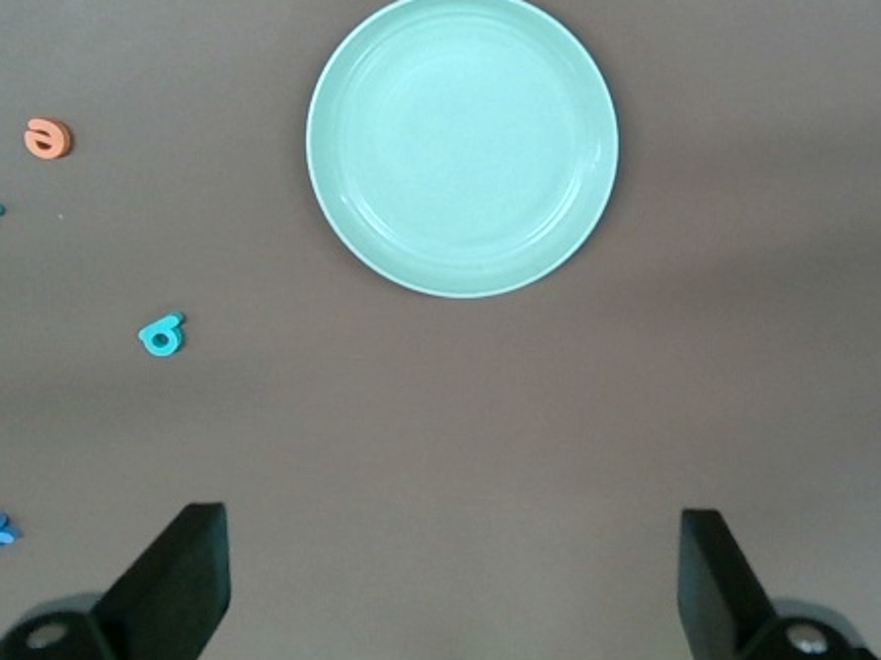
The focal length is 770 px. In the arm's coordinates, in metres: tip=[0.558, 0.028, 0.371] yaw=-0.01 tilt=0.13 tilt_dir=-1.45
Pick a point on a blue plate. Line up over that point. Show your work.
Blue plate: at (464, 124)
Where the gripper would land: (480, 200)
Error right in the image ≈ -0.010 m
Error up in the image ≈ 0.051 m
Image right, in the arm's axes = (cos(yaw), sin(yaw)) = (cos(-0.01), sin(-0.01)) = (1.000, -0.010)
Image up, in the arm's axes = (-sin(yaw), cos(yaw)) = (0.010, 1.000)
Move = error right × image right + error up × image up = -0.010 × (1.000, -0.010) + 0.051 × (0.010, 1.000) = (-0.009, 0.051) m
Target = tip + move = (0.558, 0.028) + (-0.009, 0.051) = (0.549, 0.079) m
Distance to move = √((-0.009)² + 0.051²) = 0.052 m
Already lined up (within 0.02 m)? 0.052 ≥ 0.02, so no
